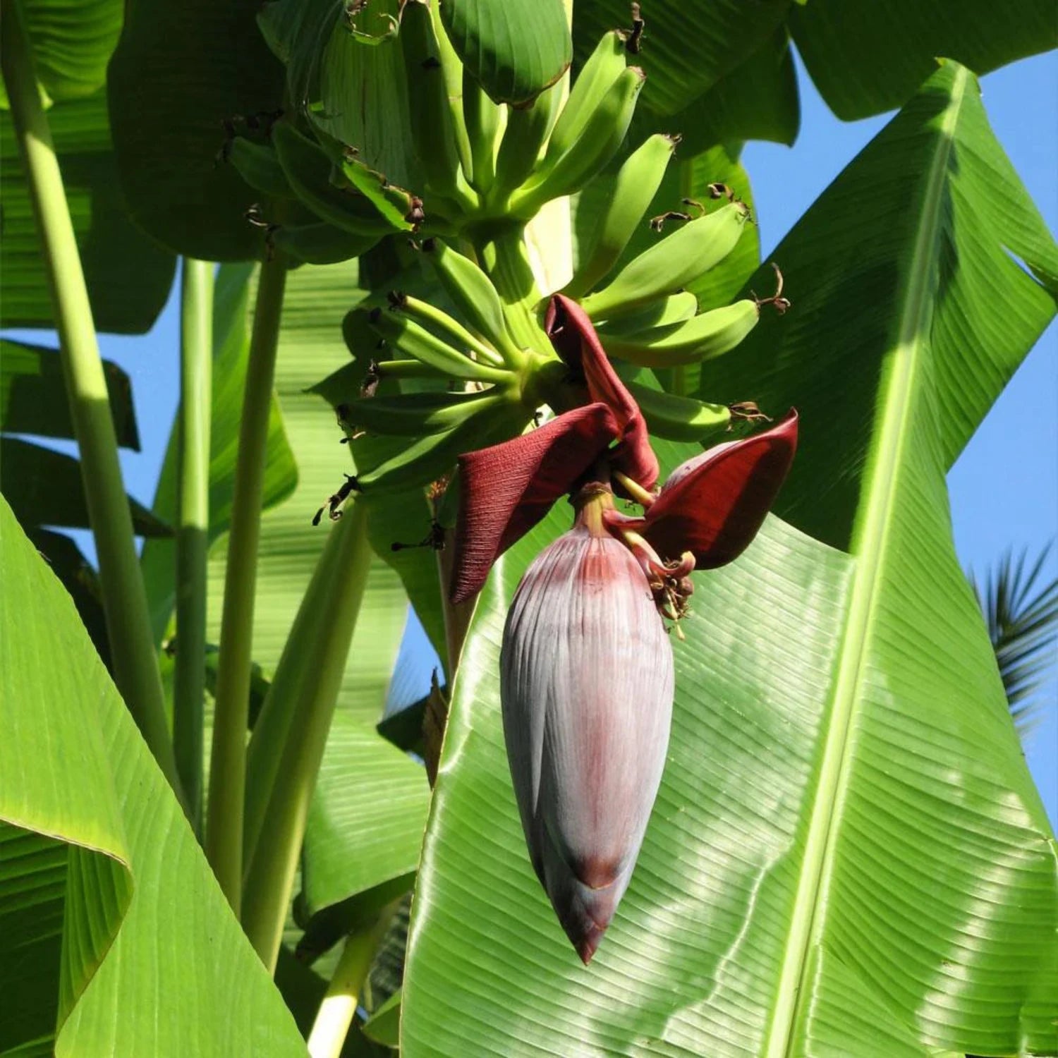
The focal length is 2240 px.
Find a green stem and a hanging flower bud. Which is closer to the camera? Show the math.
Green stem: pixel (242, 592), depth ≈ 194.4 cm
Hanging flower bud: pixel (585, 717), depth ≈ 105.4 cm
Comparison: 105.4 < 194.4
Closer to the camera: hanging flower bud
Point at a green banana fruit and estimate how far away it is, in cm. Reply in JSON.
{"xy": [670, 262], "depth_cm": 135.3}
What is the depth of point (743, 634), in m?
1.597
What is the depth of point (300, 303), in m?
2.818
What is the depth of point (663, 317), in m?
1.378
